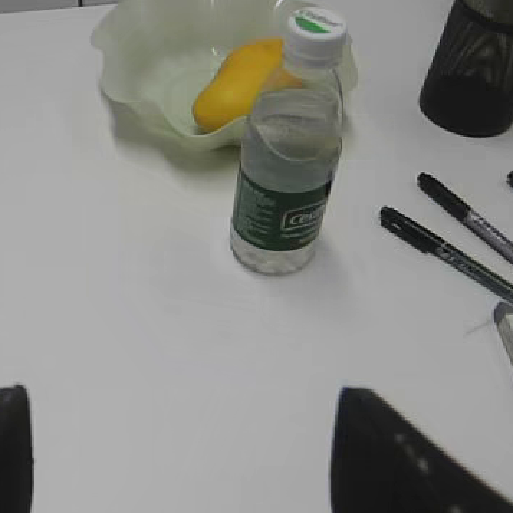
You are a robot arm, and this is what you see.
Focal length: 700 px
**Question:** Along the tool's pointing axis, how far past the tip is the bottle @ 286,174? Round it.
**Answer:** 0.29 meters.

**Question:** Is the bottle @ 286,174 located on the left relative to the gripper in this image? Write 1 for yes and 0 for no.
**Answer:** 0

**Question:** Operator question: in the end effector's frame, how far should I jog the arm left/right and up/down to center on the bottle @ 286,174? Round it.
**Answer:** Right 0.07 meters; down 0.03 meters.

